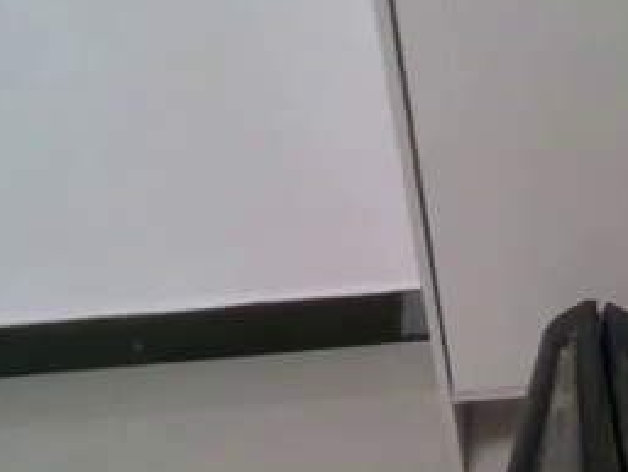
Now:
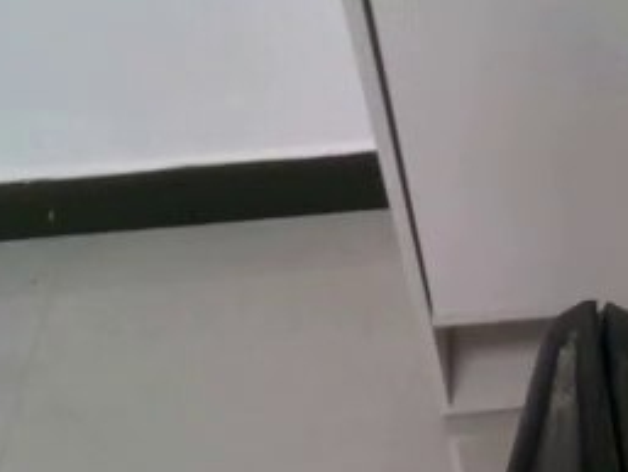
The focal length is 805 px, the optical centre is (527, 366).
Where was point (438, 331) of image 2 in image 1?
[457, 407]
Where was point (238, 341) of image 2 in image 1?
[286, 442]
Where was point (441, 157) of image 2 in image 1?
[461, 253]
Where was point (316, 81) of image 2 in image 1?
[363, 233]
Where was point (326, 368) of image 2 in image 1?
[360, 462]
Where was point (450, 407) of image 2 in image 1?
out of view
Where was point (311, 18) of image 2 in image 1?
[362, 183]
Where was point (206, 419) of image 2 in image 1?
out of view
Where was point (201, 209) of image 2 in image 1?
[262, 340]
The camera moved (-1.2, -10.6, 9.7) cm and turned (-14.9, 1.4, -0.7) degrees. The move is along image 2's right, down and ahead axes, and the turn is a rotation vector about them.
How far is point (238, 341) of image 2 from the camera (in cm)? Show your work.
Same point in image 1: (286, 442)
Lens distortion: small
Corrected for the turn = (286, 442) rotated by (14.9, -1.4, 0.7) degrees = (262, 228)
Parallax in y = 228 - 341 = -113 px
Pixels from centre = 228 - 366 = -138 px
Depth = (focal length * move down - pixels from centre * move ahead) / parallax = (805 * (-10.6) - (-138) * 9.7) / (-113) = (-8533 - (-1338.6)) / (-113) = -7194.4 / (-113) = 63.7 cm
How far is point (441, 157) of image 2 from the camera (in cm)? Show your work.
Same point in image 1: (461, 253)
Lens distortion: small
Corrected for the turn = (461, 253) rotated by (14.9, -1.4, 0.7) degrees = (438, 25)
Parallax in y = 25 - 157 = -132 px
Pixels from centre = 25 - 366 = -341 px
Depth = (focal length * move down - pixels from centre * move ahead) / parallax = (805 * (-10.6) - (-341) * 9.7) / (-132) = (-8533 - (-3307.7)) / (-132) = -5225.3 / (-132) = 39.6 cm
